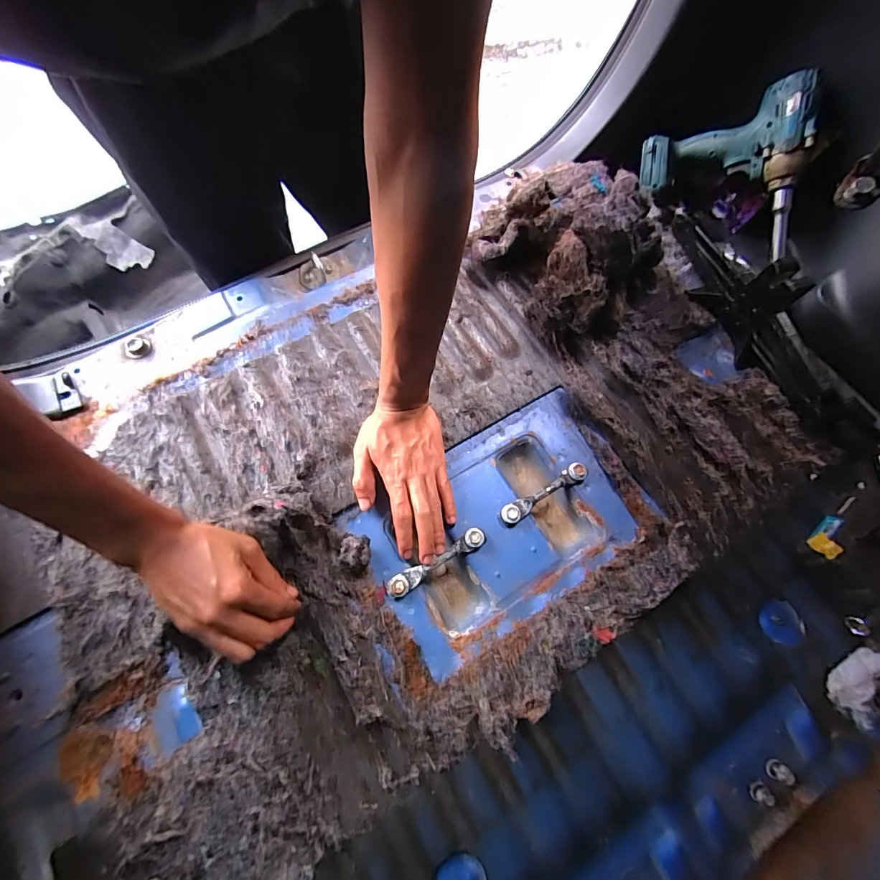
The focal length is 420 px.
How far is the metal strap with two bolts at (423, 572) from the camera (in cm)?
46.8
